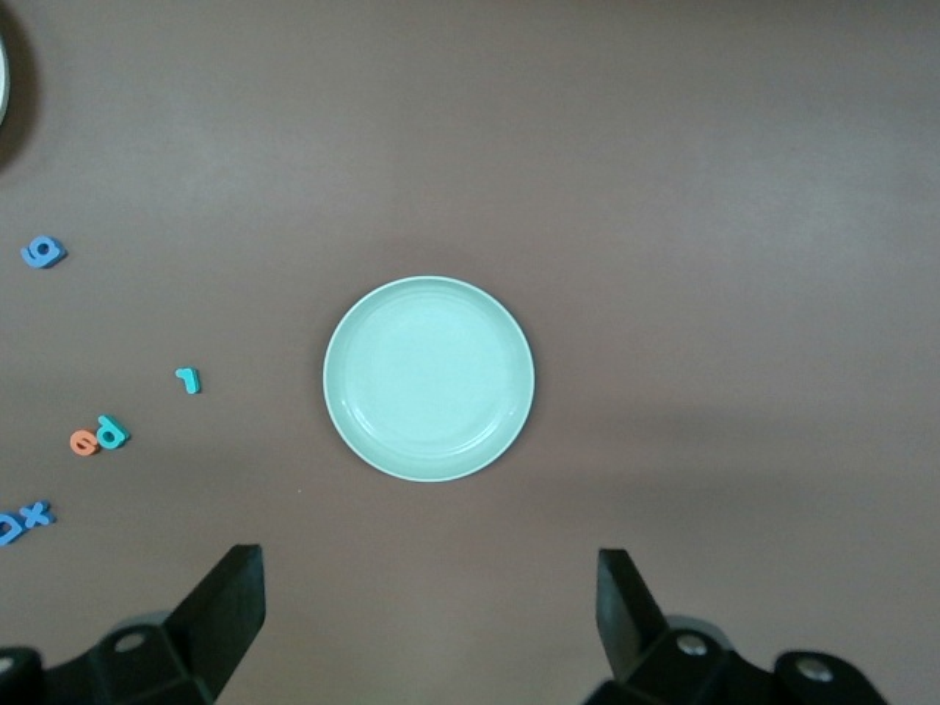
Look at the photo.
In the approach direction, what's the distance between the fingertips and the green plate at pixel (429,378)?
15.5 in.
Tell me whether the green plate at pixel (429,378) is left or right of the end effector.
Left.
